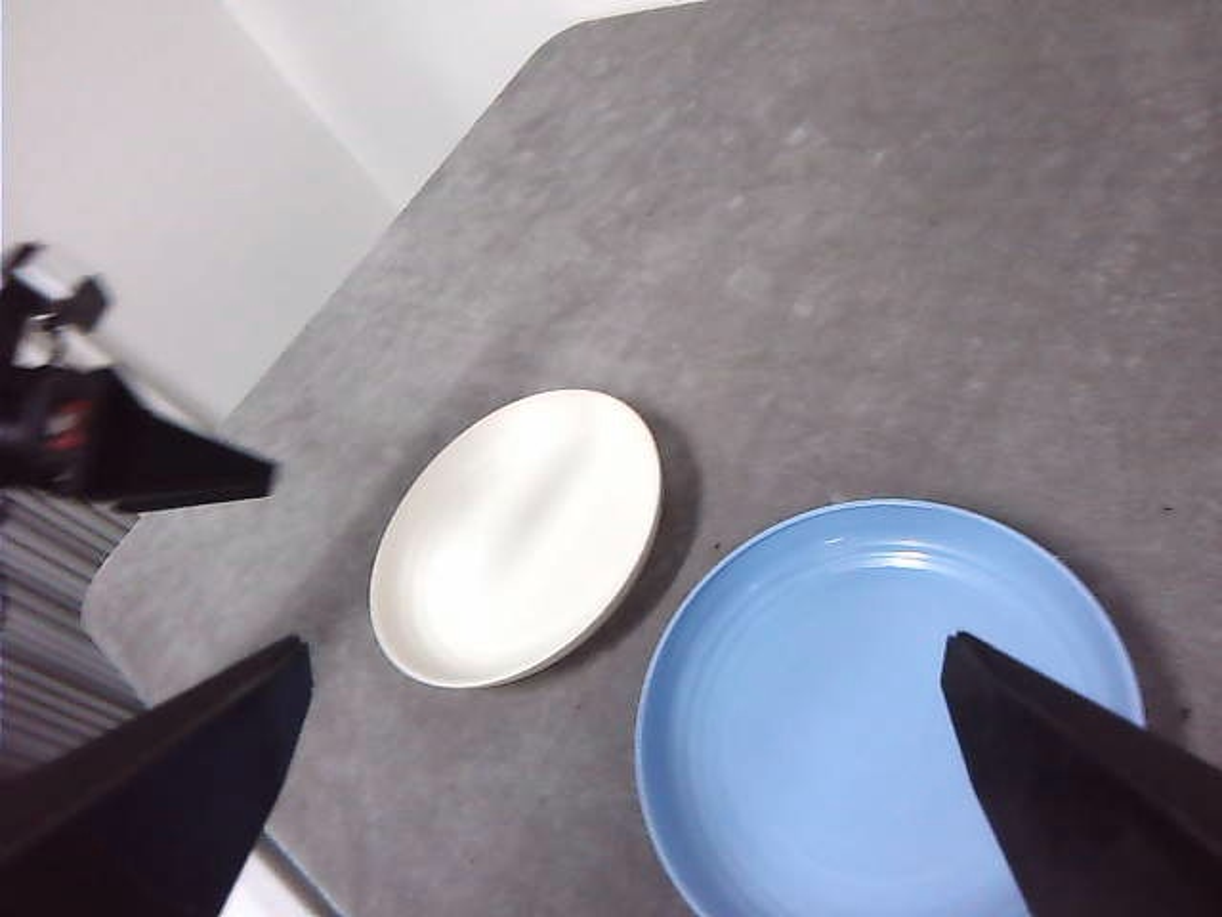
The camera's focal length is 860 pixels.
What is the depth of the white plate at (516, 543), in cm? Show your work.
Real size ≈ 19.3 cm
Edge pixels: (401, 668), (633, 413)
Apparent size = √((633 - 401)² + (668 - 413)²) = 345 px
Depth = focal length × real size / apparent size = 860 × 19.3 / 345 = 48.1 cm
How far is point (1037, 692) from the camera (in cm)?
10.1
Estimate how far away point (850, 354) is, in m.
0.487
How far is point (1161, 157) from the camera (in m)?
0.463
